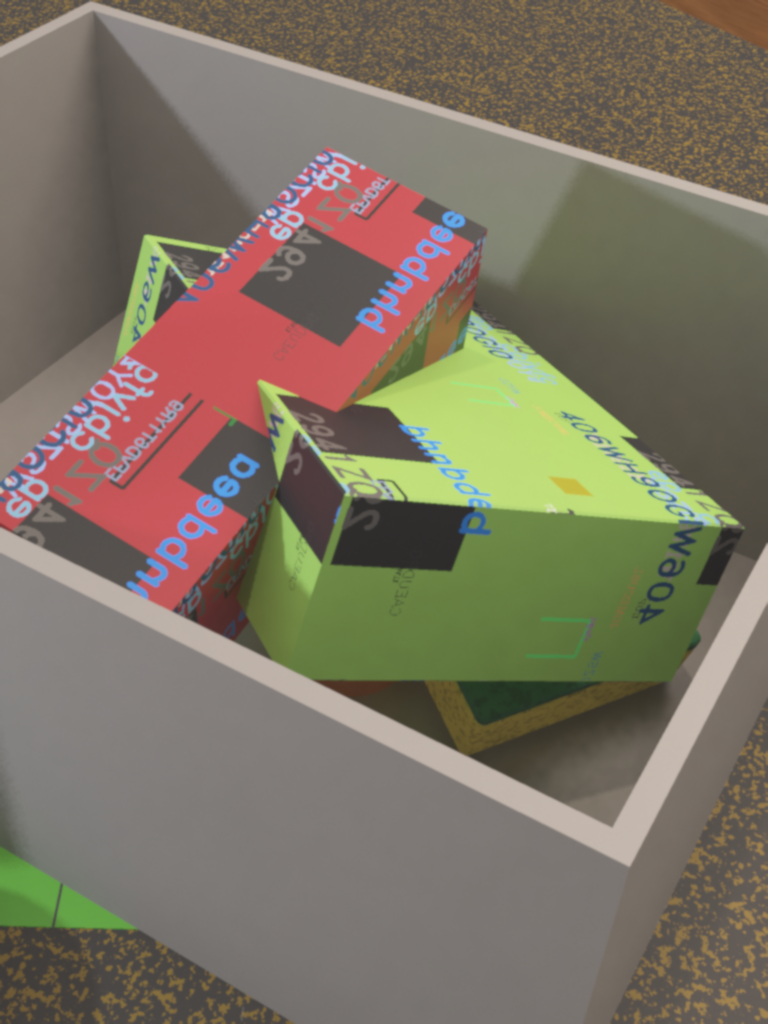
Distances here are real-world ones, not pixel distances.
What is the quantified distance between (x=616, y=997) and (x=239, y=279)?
0.264 m

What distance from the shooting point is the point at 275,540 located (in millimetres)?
403

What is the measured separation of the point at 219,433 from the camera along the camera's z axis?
1.348 feet

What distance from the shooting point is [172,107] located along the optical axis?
0.631 meters

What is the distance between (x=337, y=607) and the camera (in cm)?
38.6

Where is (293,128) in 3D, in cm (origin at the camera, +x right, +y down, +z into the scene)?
(-4.1, -17.3, 60.1)

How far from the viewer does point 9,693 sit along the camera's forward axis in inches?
16.07

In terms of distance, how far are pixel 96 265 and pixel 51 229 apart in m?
0.046

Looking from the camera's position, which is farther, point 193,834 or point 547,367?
point 547,367

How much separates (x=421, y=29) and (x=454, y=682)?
2.253ft

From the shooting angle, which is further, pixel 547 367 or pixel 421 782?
pixel 547 367

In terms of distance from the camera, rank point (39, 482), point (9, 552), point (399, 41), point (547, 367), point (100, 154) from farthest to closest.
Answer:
point (399, 41), point (100, 154), point (547, 367), point (39, 482), point (9, 552)

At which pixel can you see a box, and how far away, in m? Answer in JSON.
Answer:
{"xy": [465, 521], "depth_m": 0.389}

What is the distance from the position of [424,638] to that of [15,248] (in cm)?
33.9

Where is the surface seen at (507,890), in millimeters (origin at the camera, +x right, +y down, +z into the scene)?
(30, 93, 328)

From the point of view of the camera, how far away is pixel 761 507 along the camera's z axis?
0.590m

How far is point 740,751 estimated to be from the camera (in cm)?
52.9

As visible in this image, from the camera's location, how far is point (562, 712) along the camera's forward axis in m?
0.522
